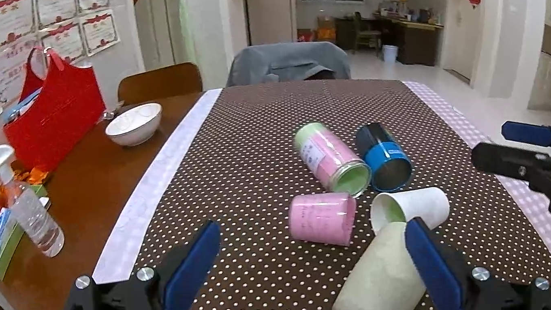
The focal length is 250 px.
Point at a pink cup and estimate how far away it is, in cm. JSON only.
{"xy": [321, 217], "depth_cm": 26.9}
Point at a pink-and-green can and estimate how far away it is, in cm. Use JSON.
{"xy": [332, 160], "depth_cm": 34.3}
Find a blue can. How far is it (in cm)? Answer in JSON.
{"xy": [384, 156], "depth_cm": 34.6}
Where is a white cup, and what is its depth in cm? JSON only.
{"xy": [413, 209], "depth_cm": 25.5}
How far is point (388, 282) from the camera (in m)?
0.178
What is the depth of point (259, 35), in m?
3.537
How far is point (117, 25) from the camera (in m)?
0.932
